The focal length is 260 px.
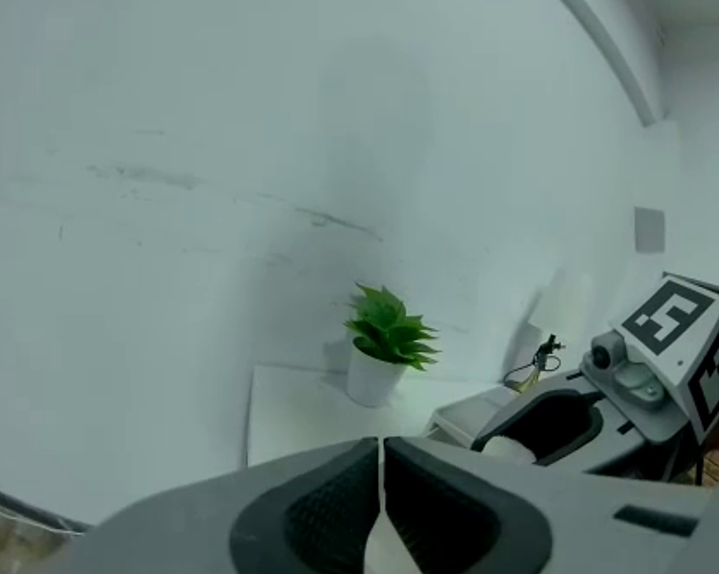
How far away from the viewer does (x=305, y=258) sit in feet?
1.502

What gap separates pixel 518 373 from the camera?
2.166 ft

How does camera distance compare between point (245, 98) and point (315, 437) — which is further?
point (245, 98)

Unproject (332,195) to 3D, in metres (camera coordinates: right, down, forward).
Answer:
(-0.047, -0.162, 0.450)

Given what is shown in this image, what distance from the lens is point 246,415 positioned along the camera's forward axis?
1.545 feet

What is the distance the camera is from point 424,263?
0.537 metres

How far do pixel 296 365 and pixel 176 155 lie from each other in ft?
1.398

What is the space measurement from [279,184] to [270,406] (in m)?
0.357

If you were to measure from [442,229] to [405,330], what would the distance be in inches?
9.87

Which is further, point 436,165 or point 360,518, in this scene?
point 436,165

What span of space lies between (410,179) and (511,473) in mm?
508

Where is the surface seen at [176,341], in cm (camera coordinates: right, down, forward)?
(-32.9, 9.0, 40.9)

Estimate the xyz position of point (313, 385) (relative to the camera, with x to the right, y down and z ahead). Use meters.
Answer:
(-0.085, 0.181, 0.454)

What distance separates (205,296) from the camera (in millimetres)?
414

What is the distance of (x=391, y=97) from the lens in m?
0.439

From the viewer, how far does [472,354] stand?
0.644m

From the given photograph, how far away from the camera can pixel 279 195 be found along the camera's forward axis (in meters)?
0.423

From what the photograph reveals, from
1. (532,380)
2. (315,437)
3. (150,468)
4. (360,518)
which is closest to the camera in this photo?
(360,518)

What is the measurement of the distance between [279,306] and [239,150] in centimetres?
27.3

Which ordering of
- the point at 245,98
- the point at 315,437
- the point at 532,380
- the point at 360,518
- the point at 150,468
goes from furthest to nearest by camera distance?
the point at 532,380 > the point at 150,468 > the point at 245,98 > the point at 315,437 > the point at 360,518

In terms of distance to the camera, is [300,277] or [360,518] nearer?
[360,518]

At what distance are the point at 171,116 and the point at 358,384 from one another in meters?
0.546

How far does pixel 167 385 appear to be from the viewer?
1.357 ft
